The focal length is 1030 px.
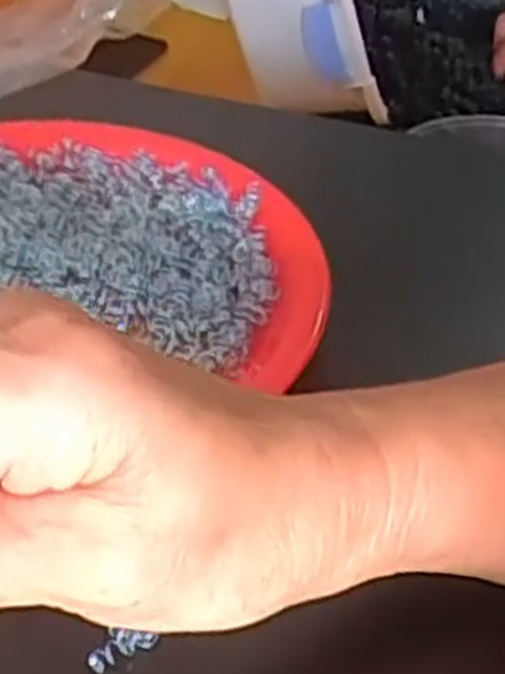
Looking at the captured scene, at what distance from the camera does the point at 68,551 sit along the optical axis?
18.9cm

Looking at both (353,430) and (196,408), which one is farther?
(353,430)

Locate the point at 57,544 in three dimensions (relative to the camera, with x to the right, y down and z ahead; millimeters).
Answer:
(-35, 37, 189)

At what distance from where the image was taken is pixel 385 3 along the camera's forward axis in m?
1.020

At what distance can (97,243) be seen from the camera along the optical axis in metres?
0.442

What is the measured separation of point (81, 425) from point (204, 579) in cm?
4.0

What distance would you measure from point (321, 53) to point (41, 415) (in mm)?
762

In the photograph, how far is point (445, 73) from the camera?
100.3 cm

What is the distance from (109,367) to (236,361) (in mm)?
207

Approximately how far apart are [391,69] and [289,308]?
1.937 ft

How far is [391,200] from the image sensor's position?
1.760ft

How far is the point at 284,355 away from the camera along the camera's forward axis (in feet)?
1.286

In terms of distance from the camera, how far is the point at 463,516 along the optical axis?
0.817 ft

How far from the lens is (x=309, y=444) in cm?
22.3

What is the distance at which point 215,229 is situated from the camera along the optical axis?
0.454 m

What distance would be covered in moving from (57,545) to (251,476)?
3.9cm

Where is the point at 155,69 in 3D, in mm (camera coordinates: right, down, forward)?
(-103, -286, 1103)

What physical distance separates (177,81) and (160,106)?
0.565 metres

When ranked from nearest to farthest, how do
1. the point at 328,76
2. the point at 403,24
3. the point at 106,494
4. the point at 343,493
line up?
the point at 106,494 < the point at 343,493 < the point at 328,76 < the point at 403,24

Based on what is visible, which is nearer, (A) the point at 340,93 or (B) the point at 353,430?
(B) the point at 353,430

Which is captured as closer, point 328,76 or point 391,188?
point 391,188

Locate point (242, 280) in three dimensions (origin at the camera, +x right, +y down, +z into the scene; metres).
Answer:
(-0.004, -0.024, 0.433)

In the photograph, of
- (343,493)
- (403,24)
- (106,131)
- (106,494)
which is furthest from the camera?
(403,24)
